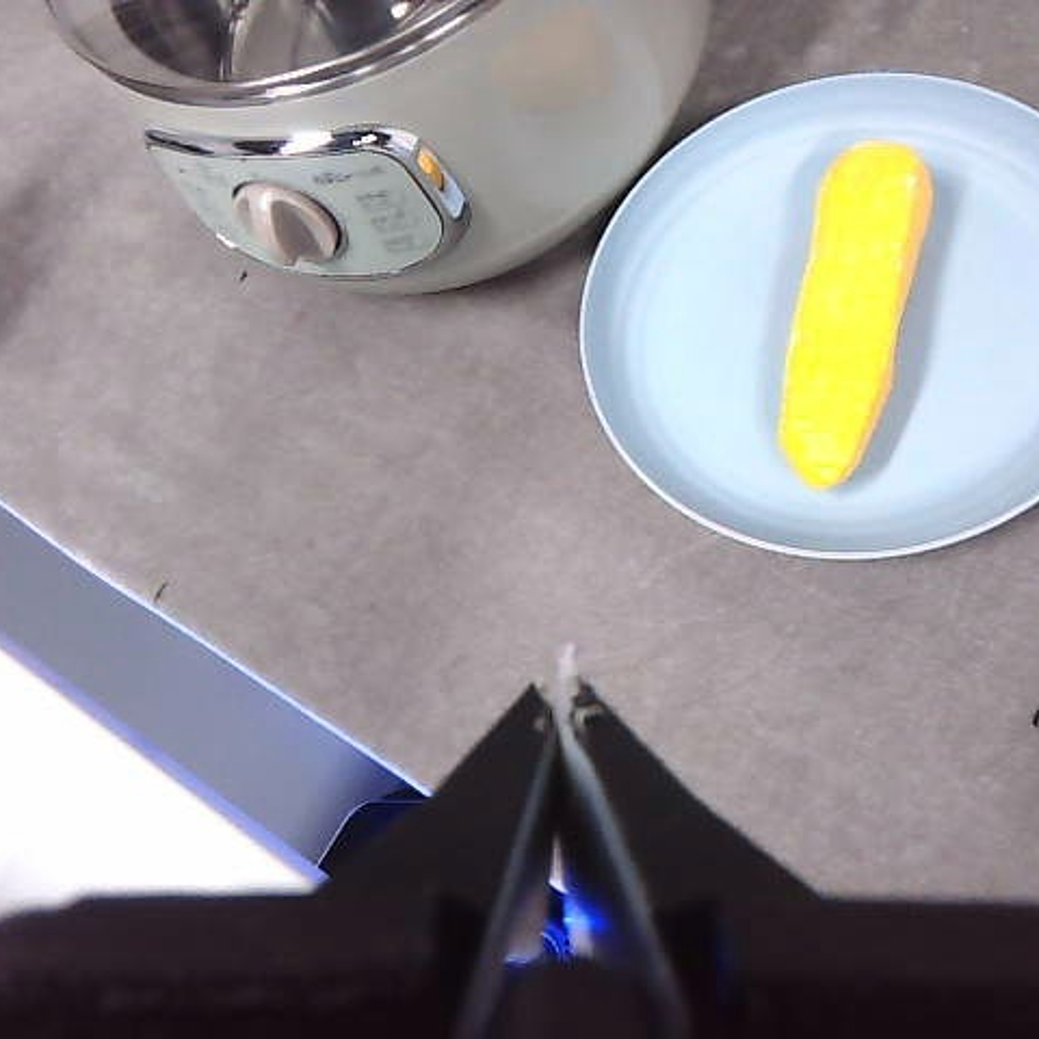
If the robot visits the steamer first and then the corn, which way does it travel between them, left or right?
Right.
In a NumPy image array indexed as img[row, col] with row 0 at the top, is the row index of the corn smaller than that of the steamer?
No.
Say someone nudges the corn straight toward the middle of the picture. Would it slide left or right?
Left.
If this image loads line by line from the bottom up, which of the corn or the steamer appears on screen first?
The corn.
